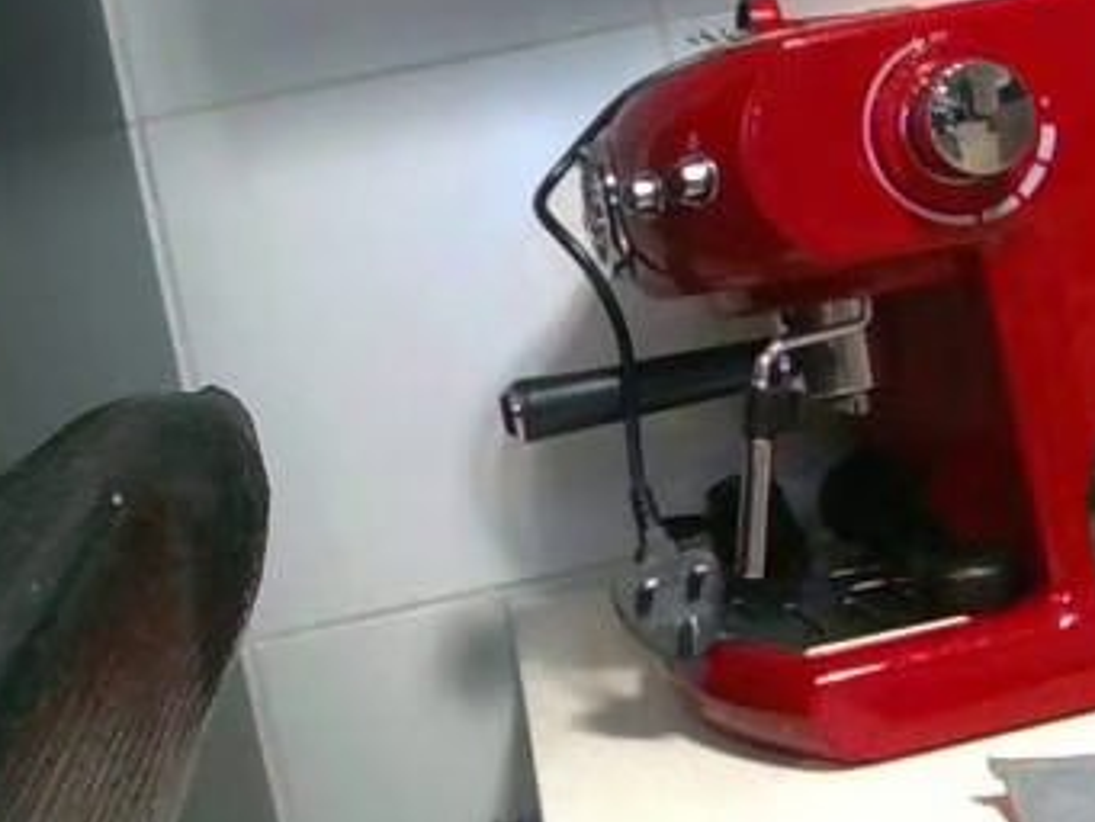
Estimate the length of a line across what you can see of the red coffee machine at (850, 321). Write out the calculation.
Real span ≈ 27.2 cm
Endpoints: (814, 754), (876, 15)
Apparent span = sqrt((876 - 814)^2 + (754 - 15)^2) = 742 px
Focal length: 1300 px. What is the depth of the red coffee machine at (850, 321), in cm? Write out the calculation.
Depth = focal length * real span / apparent span = 1300 * 27.2 / 742 = 47.7 cm
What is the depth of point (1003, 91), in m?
0.467
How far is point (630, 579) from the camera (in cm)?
52.8
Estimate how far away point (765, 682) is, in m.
0.493
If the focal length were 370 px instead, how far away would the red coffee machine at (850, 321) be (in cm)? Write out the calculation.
Depth = focal length * real span / apparent span = 370 * 27.2 / 742 = 13.6 cm
